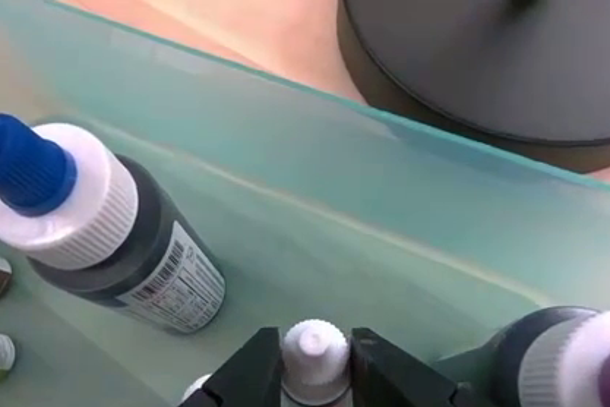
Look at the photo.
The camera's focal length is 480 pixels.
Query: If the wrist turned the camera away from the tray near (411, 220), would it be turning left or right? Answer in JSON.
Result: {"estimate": "left"}
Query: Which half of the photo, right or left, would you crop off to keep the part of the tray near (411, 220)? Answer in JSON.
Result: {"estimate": "left"}
